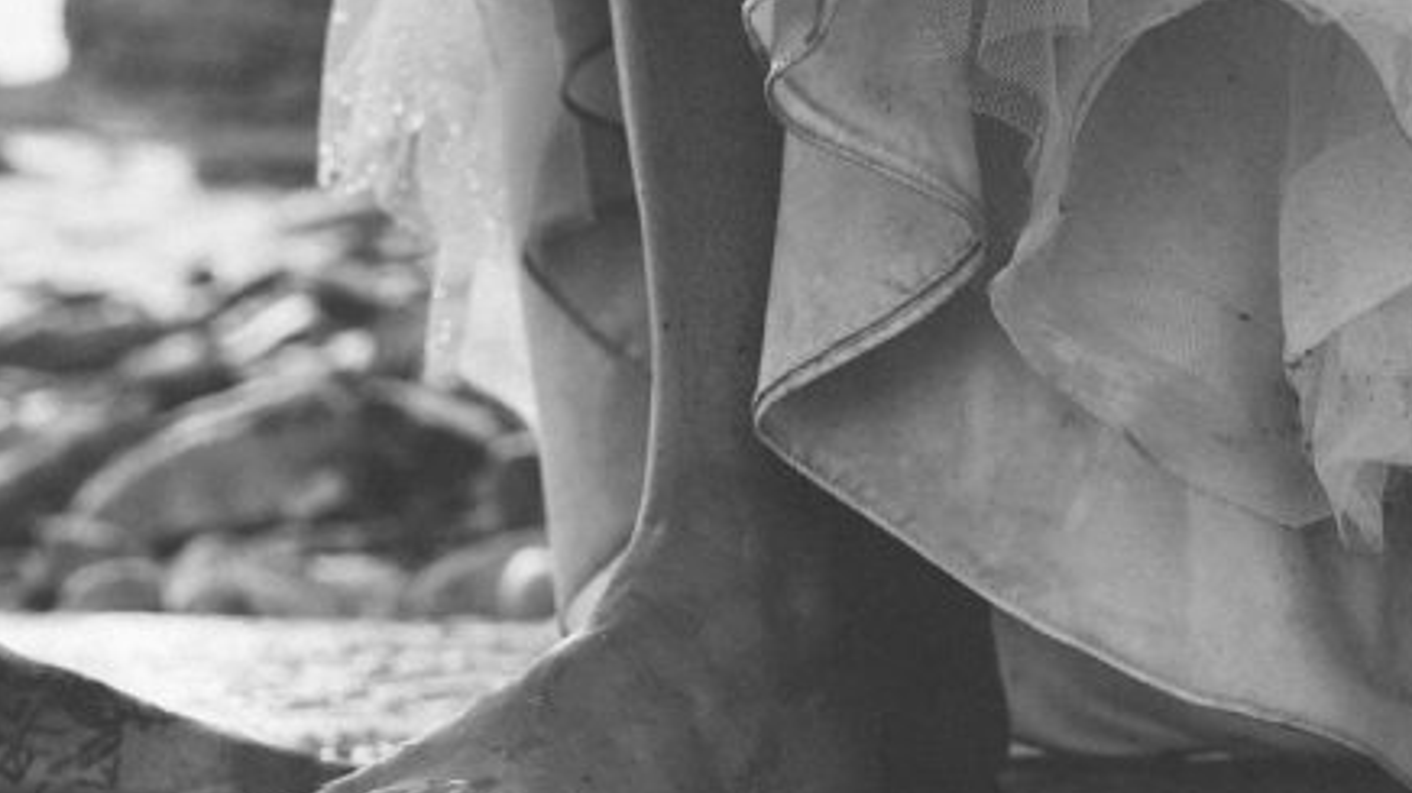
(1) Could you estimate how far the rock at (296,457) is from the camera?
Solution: Around 4.25 m.
